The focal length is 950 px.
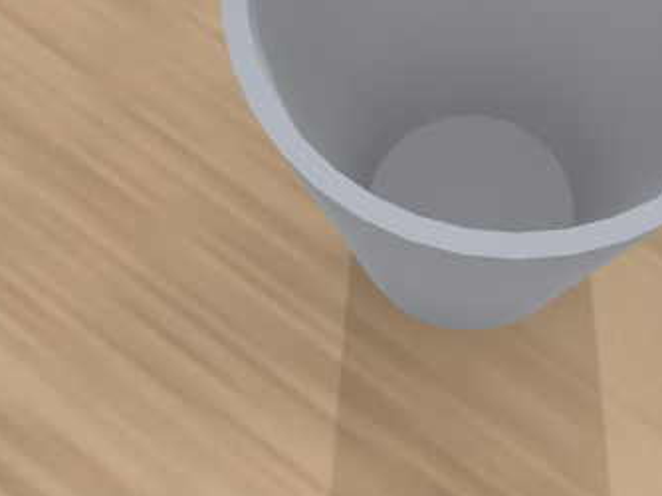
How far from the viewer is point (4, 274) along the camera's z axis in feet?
0.661

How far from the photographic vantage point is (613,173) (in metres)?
0.167

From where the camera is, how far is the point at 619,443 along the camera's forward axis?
0.593 ft

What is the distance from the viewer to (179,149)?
0.677ft

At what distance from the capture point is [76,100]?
212mm

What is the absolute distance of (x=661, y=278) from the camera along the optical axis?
189 millimetres

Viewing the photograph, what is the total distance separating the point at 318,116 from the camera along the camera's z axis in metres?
0.152

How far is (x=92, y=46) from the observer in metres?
0.215
